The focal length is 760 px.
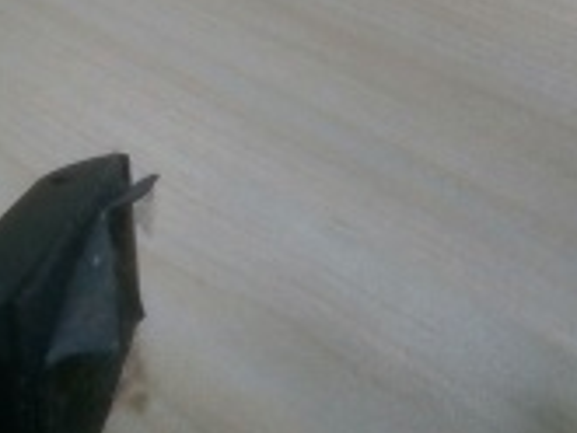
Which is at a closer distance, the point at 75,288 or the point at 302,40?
the point at 75,288

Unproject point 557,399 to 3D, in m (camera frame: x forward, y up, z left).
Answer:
(0.125, -0.030, -0.044)

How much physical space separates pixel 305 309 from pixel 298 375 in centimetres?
1.2

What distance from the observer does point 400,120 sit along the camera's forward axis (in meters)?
0.152

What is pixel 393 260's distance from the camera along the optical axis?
0.456 ft

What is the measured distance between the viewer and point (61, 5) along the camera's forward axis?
175 mm

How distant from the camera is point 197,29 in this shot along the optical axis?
0.549 feet

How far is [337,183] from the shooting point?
14.7cm

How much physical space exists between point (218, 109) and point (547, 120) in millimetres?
66

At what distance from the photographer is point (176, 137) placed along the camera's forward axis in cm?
15.6

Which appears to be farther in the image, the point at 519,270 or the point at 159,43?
the point at 159,43

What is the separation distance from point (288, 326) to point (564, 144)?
64 mm

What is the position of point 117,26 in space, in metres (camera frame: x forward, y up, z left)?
(0.170, 0.043, 0.039)

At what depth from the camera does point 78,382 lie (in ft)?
0.265

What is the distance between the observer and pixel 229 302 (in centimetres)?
13.9

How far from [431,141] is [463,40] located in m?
0.027

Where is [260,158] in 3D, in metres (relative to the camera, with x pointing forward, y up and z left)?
(0.151, 0.012, 0.005)

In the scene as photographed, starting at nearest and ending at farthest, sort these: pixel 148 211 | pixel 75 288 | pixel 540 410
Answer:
pixel 75 288
pixel 540 410
pixel 148 211

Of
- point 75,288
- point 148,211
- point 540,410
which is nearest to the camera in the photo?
point 75,288

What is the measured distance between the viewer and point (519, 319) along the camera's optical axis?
132mm

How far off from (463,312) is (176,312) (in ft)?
0.166

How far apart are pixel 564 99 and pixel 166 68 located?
84 millimetres
